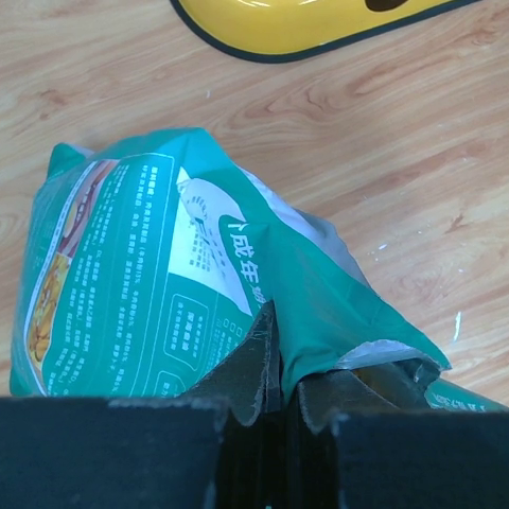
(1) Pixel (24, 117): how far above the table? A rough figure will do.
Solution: About 0 millimeters.
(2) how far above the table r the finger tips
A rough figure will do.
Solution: About 287 millimeters.
